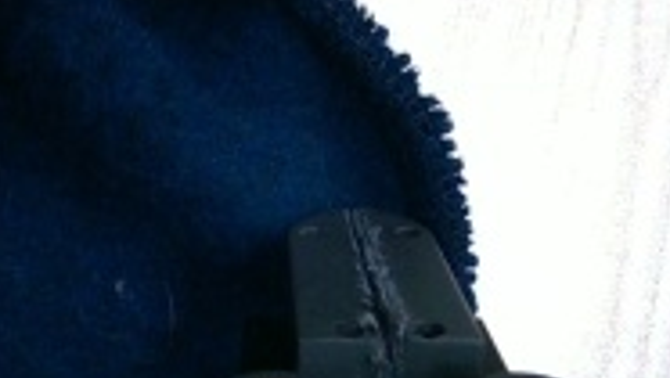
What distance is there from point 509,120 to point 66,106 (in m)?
0.076

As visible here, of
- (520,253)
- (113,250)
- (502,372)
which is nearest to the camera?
(502,372)

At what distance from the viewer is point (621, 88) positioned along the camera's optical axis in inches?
5.74

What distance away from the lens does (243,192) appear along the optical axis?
0.331ft

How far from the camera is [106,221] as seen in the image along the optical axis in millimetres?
97

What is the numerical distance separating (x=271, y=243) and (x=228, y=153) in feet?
0.044

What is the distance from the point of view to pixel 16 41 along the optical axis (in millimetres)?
98

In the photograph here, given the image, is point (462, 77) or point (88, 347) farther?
point (462, 77)

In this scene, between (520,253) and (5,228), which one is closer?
(5,228)

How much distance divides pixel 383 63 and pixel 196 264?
39 mm

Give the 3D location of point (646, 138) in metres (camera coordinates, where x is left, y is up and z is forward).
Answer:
(-0.055, 0.009, 0.144)

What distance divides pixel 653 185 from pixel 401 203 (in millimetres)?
55

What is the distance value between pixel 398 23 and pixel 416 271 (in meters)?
0.061

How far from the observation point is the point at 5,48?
0.098 meters

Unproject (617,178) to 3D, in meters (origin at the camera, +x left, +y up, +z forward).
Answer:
(-0.049, 0.002, 0.140)

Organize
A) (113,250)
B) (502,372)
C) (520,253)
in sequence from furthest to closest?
1. (520,253)
2. (113,250)
3. (502,372)

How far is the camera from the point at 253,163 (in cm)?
10.4

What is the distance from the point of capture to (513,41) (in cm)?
14.3

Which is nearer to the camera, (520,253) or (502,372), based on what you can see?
(502,372)

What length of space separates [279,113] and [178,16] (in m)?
0.020

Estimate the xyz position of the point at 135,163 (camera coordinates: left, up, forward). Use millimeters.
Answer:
(26, 3, 98)

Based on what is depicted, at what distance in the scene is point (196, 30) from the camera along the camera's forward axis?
0.111 m

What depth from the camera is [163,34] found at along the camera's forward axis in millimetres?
109
